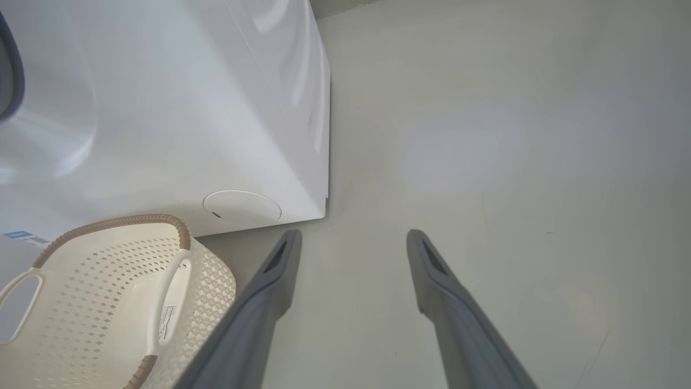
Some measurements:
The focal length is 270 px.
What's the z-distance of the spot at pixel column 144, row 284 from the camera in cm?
45.5 centimeters.
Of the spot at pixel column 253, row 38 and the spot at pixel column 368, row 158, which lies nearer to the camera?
Closer: the spot at pixel column 253, row 38
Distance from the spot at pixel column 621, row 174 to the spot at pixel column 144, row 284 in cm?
It comes to 75.8 centimeters.
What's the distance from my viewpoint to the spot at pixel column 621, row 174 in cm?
Roughly 34.5 centimeters.
